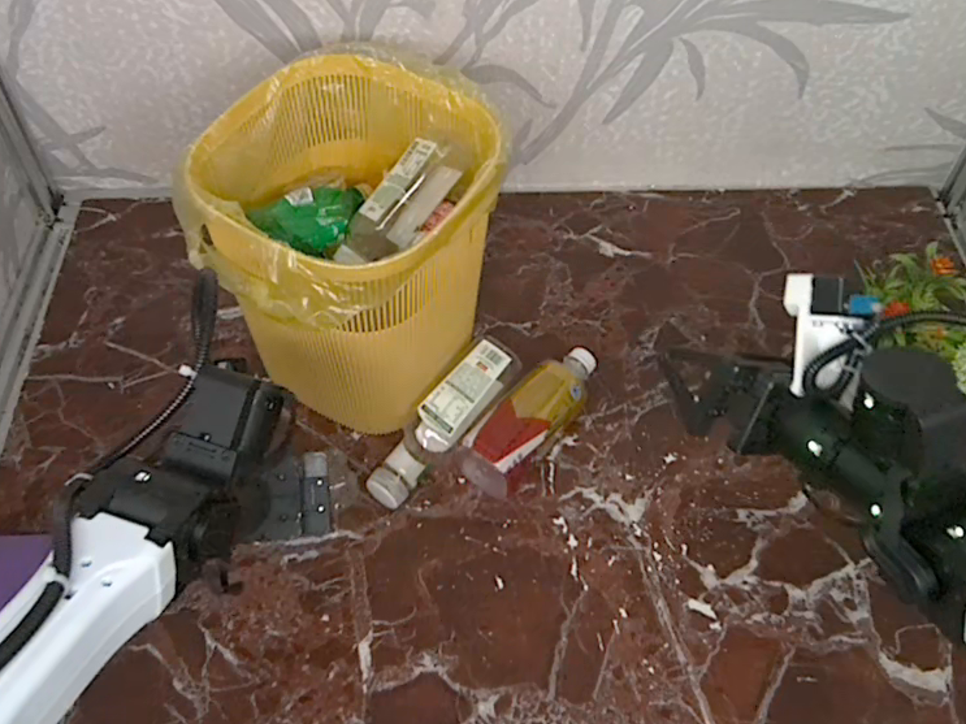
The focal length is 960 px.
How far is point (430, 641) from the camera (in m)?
0.877
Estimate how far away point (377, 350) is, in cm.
87.0
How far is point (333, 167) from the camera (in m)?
1.012
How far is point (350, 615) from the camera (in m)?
0.889
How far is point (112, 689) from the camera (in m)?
0.854
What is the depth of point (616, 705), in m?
0.841
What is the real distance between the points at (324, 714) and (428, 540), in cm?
18.4
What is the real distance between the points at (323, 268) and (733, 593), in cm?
49.7
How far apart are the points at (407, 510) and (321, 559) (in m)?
0.096
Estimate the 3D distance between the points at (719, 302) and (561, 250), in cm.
19.9
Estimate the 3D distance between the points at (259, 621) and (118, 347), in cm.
37.2
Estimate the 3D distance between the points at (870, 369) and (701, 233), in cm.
59.6
